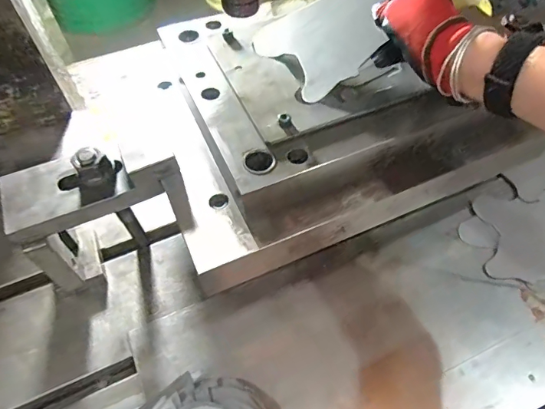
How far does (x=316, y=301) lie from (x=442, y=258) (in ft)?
0.590

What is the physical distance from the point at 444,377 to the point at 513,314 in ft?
0.401

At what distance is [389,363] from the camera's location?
1.570ft

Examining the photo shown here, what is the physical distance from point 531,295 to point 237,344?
36.7 cm

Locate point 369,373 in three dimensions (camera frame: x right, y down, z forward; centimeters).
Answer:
(11.1, 19.2, 47.5)

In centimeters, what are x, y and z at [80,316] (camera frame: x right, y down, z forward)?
(-23.2, 13.7, 53.9)

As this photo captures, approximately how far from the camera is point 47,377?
1.606 feet

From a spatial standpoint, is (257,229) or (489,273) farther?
(489,273)

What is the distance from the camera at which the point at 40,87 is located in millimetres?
697

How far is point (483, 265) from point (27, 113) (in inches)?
28.03

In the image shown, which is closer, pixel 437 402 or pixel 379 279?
pixel 437 402

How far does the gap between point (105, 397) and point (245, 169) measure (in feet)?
0.974

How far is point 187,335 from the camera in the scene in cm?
50.9

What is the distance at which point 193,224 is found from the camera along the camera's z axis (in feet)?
1.418

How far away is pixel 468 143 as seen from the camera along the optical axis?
1.468ft

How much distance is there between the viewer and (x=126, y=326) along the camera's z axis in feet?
1.722

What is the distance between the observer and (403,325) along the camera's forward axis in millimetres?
502

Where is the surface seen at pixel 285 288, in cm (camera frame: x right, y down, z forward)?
(1.7, 10.3, 52.7)

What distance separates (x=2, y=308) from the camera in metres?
0.545

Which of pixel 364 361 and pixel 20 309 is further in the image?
pixel 20 309

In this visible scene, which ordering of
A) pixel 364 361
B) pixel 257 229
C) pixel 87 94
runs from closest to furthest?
pixel 257 229
pixel 364 361
pixel 87 94

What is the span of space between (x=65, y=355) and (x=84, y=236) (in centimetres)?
15.4

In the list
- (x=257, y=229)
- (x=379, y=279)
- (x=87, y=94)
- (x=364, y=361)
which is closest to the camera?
(x=257, y=229)
